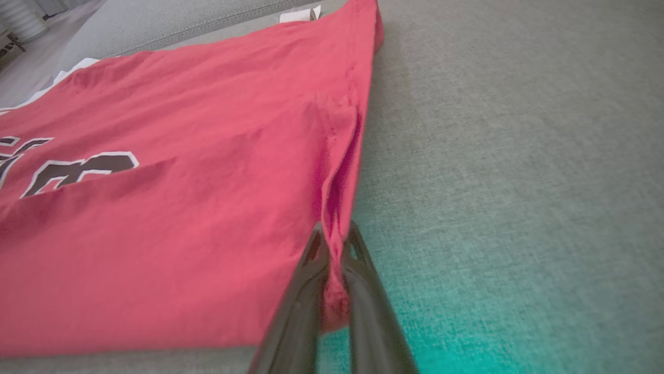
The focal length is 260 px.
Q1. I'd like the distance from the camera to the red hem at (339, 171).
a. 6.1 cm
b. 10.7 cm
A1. b

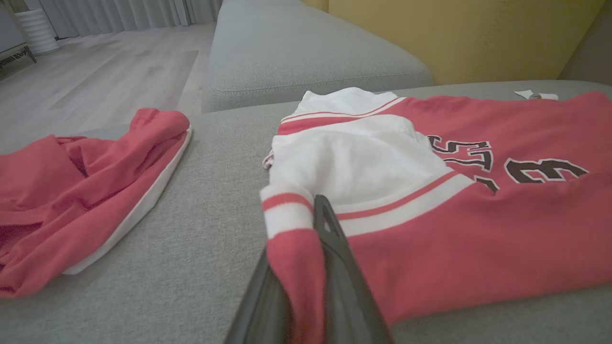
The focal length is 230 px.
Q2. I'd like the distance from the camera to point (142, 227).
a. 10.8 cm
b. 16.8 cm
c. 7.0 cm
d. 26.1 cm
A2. b

